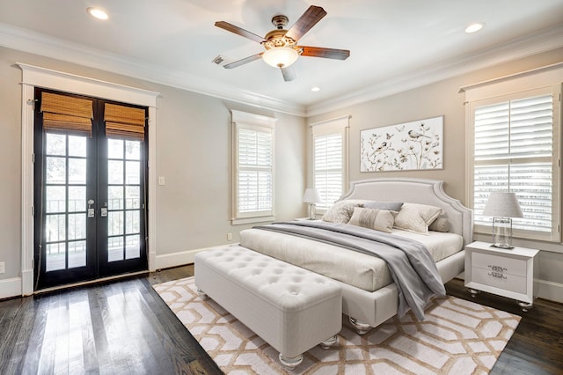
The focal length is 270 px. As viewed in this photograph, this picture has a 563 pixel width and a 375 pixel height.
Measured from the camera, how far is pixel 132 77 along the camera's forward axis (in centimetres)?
370

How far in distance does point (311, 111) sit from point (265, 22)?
306 cm

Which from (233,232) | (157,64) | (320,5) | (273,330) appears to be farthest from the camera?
(233,232)

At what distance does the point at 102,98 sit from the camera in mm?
3467

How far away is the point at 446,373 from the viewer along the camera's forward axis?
175 cm

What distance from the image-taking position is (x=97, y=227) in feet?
11.3

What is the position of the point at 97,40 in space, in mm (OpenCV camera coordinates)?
(-2121, -1686, 3107)

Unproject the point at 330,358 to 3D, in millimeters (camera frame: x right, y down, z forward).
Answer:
(345, 1209, 1908)

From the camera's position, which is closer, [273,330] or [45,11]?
[273,330]

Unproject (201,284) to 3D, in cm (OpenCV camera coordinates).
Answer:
(-83, 102, 283)

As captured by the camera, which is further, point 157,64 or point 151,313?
point 157,64

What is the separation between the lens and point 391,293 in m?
2.10

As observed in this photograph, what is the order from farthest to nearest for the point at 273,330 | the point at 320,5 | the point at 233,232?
1. the point at 233,232
2. the point at 320,5
3. the point at 273,330

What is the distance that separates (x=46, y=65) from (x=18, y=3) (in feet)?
2.60

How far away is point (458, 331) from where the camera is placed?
2270mm

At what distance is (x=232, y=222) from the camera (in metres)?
4.70

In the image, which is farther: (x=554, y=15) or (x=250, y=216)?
(x=250, y=216)

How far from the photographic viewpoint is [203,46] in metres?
3.20

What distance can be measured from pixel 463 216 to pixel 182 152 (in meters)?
3.99

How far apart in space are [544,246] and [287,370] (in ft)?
10.2

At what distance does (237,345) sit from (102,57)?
3.69m

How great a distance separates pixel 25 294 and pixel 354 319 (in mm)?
3525

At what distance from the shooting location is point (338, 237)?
8.77 feet
